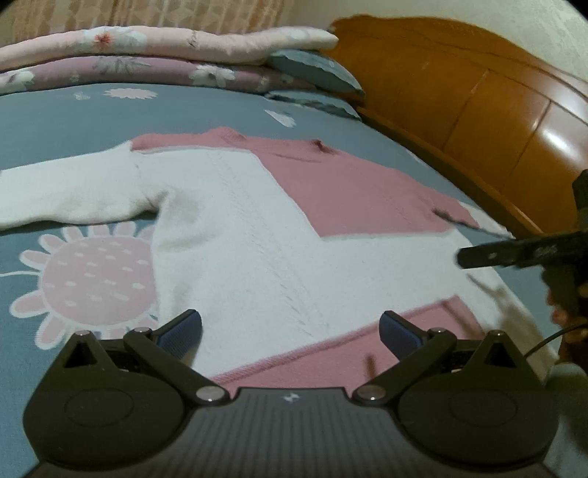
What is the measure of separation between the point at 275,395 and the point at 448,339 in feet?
0.215

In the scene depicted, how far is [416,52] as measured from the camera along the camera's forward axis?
82.5cm

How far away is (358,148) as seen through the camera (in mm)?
614

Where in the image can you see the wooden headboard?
(544,121)

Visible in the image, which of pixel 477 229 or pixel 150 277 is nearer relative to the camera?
pixel 150 277

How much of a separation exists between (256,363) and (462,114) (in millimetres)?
946

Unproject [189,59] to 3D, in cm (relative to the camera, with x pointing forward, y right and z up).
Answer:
(70.9, -33.9, 63.1)

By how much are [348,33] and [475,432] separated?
5.502 ft

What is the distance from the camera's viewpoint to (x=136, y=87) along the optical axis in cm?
57.4

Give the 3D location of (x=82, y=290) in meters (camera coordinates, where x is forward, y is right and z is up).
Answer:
(0.137, -0.134, -0.027)

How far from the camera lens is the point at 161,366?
0.231ft

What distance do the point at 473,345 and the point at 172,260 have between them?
17.8 centimetres

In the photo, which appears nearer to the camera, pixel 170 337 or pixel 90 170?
pixel 170 337

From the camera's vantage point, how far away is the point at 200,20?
4.890 ft

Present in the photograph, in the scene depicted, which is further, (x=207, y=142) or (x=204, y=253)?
(x=207, y=142)

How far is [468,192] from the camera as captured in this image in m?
0.690

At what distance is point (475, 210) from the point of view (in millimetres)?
551

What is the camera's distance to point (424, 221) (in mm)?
371
